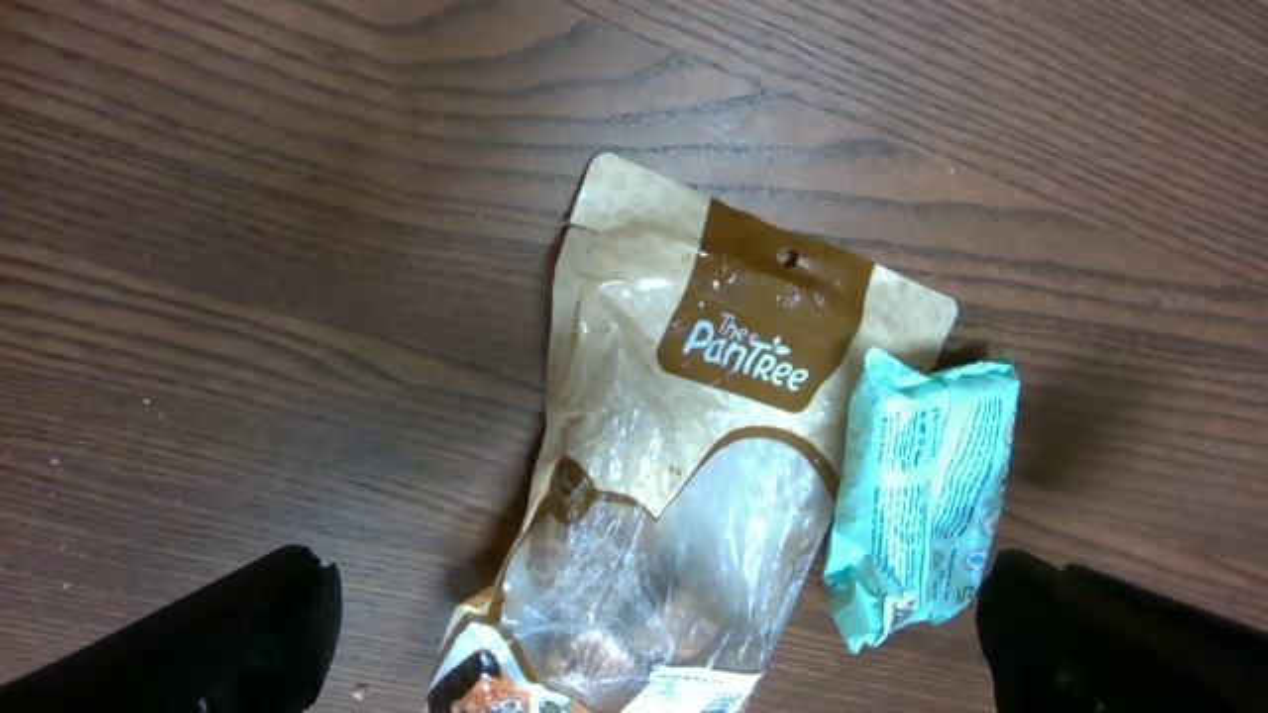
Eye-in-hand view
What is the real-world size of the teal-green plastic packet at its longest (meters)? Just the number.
0.094
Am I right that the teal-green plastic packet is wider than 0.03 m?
yes
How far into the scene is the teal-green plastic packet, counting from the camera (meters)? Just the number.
0.220
